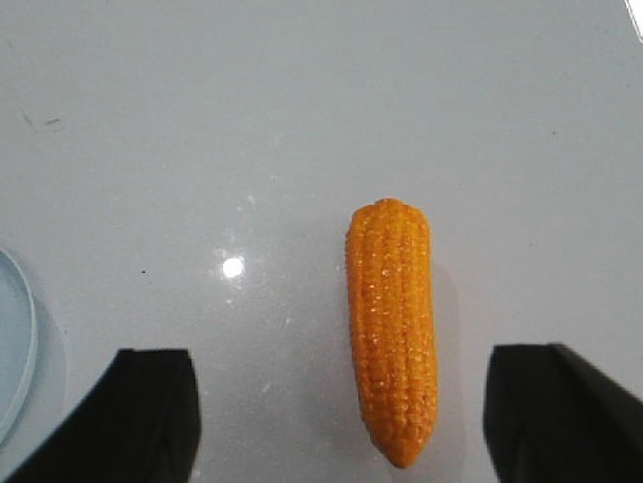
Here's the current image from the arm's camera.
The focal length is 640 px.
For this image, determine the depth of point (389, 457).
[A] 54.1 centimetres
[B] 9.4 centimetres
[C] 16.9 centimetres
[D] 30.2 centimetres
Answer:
D
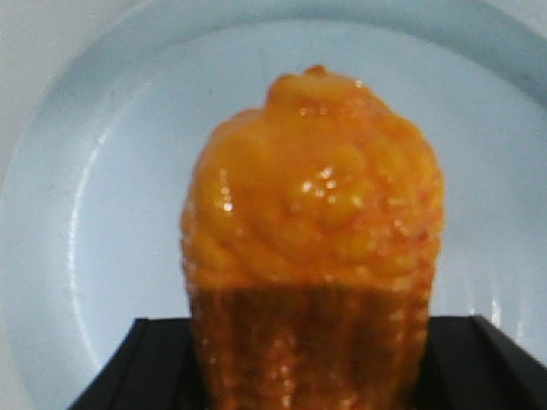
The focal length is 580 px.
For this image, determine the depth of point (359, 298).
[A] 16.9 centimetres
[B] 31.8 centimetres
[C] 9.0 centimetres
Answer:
C
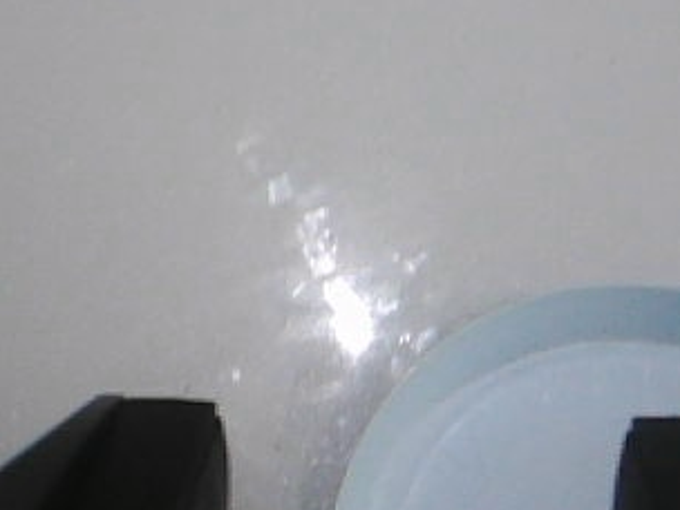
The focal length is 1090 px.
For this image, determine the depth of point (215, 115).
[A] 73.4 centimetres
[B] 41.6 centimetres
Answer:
B
